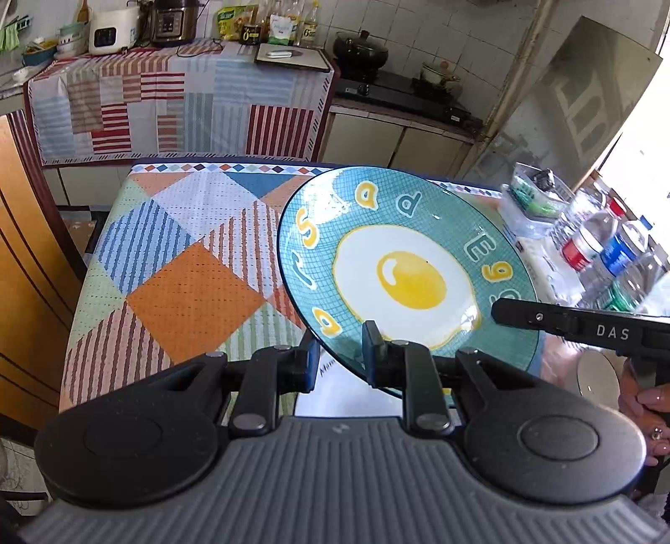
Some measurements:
Can you tell how far pixel x=588, y=198 is from the camera? (in millimetres) Just the number. 430
I'd like to know which is nearer the camera: pixel x=536, y=391 or pixel x=305, y=125. pixel x=536, y=391
Camera-to-pixel x=368, y=315 range? (in millimetres) Just the number. 190
Along the viewing direction, how far away is pixel x=163, y=334? (in millimetres) Just the number. 287
For this image, is pixel x=294, y=111 less than 3000 mm away from the camera? yes
